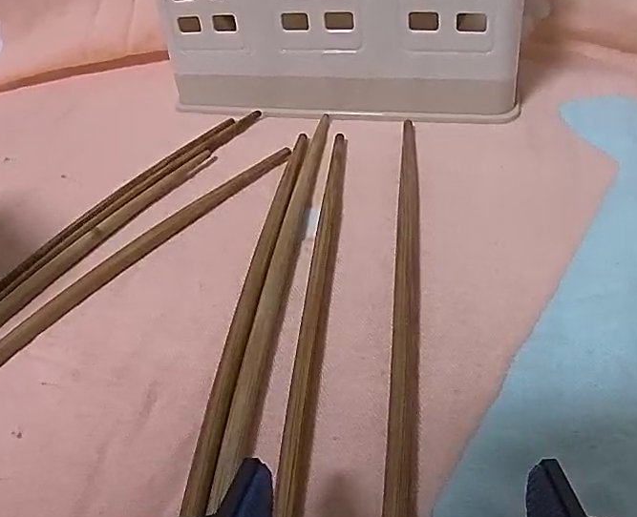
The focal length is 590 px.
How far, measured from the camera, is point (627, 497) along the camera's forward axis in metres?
0.132

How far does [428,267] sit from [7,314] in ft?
0.558

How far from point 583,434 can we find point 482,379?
1.39 inches

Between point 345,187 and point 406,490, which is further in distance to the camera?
point 345,187

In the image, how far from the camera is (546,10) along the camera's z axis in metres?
0.321

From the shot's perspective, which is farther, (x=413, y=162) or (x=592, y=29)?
(x=592, y=29)

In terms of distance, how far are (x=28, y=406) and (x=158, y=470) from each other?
0.061 metres

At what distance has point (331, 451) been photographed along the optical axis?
0.159 m

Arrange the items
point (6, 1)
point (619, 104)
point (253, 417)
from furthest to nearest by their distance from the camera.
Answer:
1. point (6, 1)
2. point (619, 104)
3. point (253, 417)

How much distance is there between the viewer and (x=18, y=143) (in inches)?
13.37

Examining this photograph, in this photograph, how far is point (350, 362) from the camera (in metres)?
0.181

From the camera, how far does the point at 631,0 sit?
0.972 ft

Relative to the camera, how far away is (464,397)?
0.166 meters

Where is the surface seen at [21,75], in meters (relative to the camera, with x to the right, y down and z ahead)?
(-0.240, -0.150, 0.414)

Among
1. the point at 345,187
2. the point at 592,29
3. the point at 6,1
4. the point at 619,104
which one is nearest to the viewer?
the point at 345,187

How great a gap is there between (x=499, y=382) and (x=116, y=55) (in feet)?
1.154

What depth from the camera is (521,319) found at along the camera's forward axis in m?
0.185

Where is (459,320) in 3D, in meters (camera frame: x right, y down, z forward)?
(0.046, 0.020, 0.188)

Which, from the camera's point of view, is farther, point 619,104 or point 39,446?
point 619,104

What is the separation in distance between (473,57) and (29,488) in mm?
255

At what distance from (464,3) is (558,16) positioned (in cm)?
11.9

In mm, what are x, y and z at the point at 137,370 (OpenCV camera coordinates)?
(-62, 36, 190)

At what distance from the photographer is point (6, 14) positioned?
40.7 centimetres
